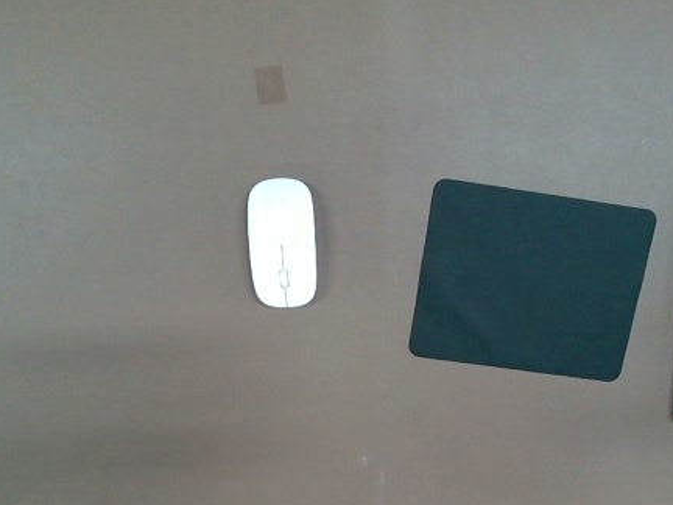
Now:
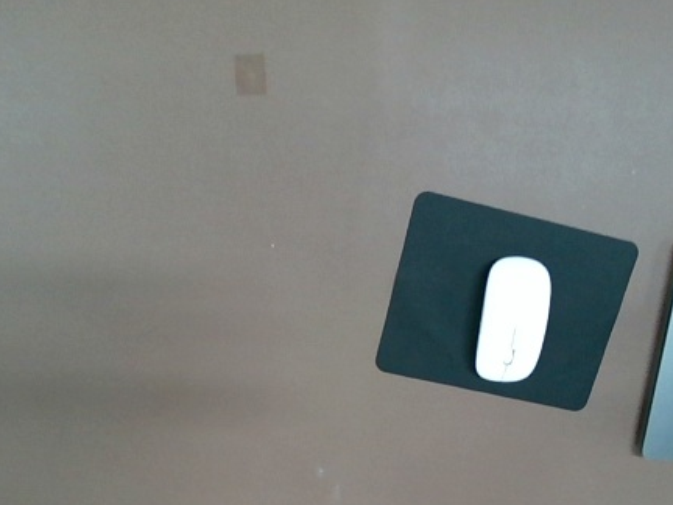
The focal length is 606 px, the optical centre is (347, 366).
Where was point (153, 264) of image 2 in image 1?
[192, 270]
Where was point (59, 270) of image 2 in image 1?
[106, 283]
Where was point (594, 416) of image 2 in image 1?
[629, 385]
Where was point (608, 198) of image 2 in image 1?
[621, 169]
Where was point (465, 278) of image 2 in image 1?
[488, 258]
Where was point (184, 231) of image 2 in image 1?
[219, 236]
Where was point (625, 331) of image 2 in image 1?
[651, 297]
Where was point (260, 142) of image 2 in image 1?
[284, 147]
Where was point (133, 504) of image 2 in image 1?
[186, 504]
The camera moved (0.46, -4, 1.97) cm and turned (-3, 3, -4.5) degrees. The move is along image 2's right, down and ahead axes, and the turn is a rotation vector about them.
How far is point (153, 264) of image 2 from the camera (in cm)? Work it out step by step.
In image 1: (192, 270)
Lens distortion: small
Without the rotation = (192, 270) rotated by (3, -3, 4.5) degrees = (165, 222)
Shift in y = 222 - 264 = -42 px
Pixels from centre = 222 - 366 = -144 px
Depth = (focal length * move down - pixels from centre * move ahead) / shift = (606 * (-4) - (-144) * 1.97) / (-42) = (-2424 - (-283.68)) / (-42) = -2140.32 / (-42) = 51.0 cm
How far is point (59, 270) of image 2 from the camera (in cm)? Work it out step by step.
In image 1: (106, 283)
Lens distortion: small
Without the rotation = (106, 283) rotated by (3, -3, 4.5) degrees = (75, 228)
Shift in y = 228 - 270 = -42 px
Pixels from centre = 228 - 366 = -138 px
Depth = (focal length * move down - pixels from centre * move ahead) / shift = (606 * (-4) - (-138) * 1.97) / (-42) = (-2424 - (-271.86)) / (-42) = -2152.14 / (-42) = 51.2 cm
